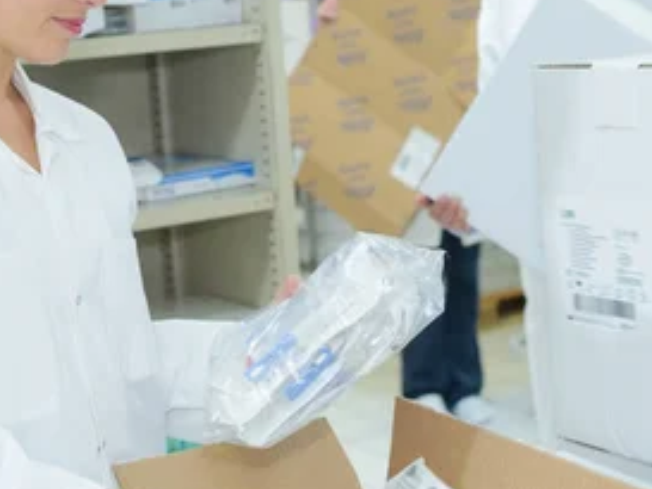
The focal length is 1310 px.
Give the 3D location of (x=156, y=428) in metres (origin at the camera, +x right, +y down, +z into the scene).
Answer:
(-0.20, 0.22, 1.56)

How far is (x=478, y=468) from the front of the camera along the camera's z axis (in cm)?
124

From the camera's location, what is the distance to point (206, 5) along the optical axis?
2.68 meters

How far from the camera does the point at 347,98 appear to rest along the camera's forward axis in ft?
12.1

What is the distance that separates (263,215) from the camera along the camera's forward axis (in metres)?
2.84

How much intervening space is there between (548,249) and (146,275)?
5.86 ft

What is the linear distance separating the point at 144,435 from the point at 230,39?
4.28 feet

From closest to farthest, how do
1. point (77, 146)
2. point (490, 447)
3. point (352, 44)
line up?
point (490, 447) < point (77, 146) < point (352, 44)

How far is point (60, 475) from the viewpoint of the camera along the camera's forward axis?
4.08 feet

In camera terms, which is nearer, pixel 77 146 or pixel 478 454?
pixel 478 454

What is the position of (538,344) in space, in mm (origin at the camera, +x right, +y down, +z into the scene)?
(425, 200, 2649)

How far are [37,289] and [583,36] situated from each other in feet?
2.45

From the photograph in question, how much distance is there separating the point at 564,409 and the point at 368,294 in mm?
381

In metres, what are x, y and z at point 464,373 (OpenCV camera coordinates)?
(0.44, 0.41, 4.23)

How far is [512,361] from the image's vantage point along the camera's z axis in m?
4.93

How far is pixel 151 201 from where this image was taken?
266 cm

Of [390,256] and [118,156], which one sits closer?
[390,256]

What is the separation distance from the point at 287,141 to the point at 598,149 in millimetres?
1426

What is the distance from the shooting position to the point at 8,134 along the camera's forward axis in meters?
1.50

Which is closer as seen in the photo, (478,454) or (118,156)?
(478,454)

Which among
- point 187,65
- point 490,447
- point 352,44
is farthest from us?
point 352,44

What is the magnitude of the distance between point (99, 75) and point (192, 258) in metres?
0.49

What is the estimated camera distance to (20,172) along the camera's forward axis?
146 centimetres
